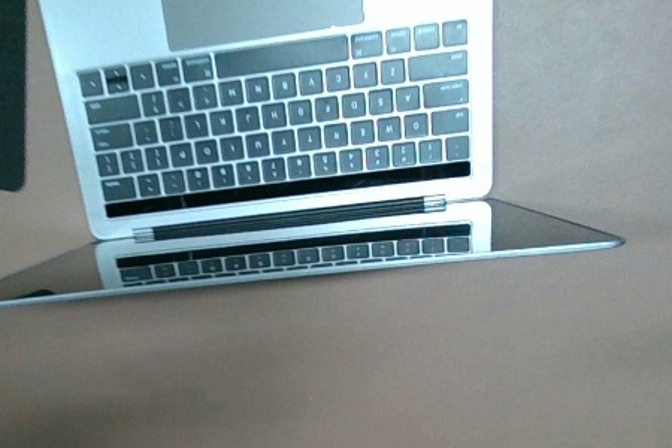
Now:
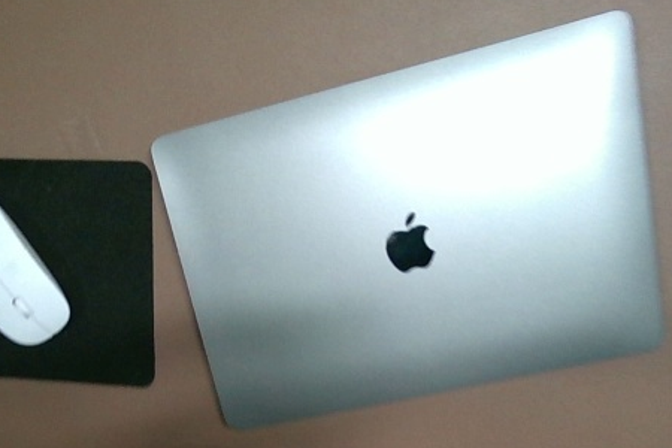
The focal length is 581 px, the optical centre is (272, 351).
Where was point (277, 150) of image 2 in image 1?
out of view
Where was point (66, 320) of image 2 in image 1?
out of view
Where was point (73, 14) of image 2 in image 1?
out of view
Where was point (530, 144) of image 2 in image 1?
out of view
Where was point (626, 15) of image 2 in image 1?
out of view
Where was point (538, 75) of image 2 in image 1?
out of view
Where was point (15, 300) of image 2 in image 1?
out of view
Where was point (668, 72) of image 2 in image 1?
out of view
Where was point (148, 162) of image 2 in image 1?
out of view
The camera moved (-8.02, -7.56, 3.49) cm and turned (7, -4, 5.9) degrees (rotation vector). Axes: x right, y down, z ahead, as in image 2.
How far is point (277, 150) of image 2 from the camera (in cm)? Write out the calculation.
Same point in image 1: out of view, so can't triangulate
Depth by eye ≈ 38.0 cm
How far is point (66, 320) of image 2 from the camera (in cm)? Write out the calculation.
Same point in image 1: out of view, so can't triangulate
Depth by eye ≈ 41.9 cm
